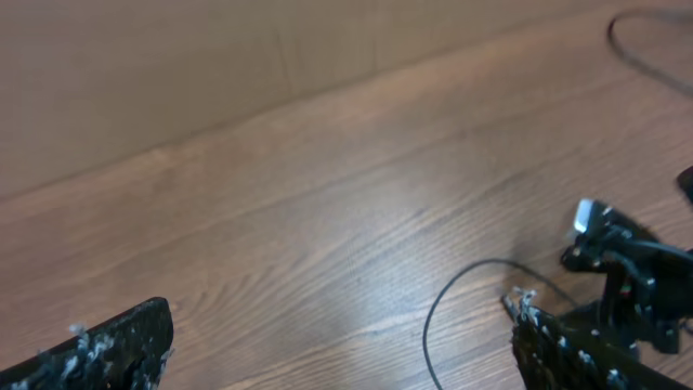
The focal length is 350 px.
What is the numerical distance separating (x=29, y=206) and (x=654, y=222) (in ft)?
3.049

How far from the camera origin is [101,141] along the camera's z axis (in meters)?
0.521

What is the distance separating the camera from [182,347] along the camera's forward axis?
1.477 feet

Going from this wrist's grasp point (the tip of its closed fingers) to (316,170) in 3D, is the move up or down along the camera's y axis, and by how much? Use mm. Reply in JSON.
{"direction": "up", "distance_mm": 72}

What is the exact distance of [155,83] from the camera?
0.471 meters

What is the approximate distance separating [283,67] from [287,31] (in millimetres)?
60

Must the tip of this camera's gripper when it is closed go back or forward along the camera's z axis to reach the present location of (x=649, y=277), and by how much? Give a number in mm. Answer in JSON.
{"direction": "forward", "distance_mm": 214}

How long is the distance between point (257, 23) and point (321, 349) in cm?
42.4

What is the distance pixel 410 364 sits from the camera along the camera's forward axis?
17.14 inches

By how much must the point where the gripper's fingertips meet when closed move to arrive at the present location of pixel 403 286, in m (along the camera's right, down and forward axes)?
(0.074, 0.088, 0.377)

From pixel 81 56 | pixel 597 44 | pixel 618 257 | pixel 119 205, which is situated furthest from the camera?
pixel 597 44

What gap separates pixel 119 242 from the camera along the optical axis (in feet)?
1.671

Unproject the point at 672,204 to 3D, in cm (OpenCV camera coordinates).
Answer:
(47.1, 1.2, 50.5)

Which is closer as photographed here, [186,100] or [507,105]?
[186,100]

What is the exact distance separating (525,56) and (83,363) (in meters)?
0.720

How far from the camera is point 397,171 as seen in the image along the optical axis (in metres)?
0.540

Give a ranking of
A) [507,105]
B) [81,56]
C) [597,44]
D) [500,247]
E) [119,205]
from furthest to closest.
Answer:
[597,44] → [507,105] → [119,205] → [500,247] → [81,56]

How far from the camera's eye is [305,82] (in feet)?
1.878

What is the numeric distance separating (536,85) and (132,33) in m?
0.601

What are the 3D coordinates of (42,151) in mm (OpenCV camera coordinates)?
(-437, -64, 498)

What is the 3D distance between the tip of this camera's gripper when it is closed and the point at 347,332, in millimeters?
384

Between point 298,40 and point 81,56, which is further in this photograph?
point 298,40

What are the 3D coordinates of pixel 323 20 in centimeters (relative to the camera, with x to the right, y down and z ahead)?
(-3.5, -24.1, 48.1)

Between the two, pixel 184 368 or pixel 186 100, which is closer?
pixel 184 368

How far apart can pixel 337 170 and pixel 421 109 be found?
177 millimetres

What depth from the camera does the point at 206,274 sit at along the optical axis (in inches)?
19.18

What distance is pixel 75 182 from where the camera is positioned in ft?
1.807
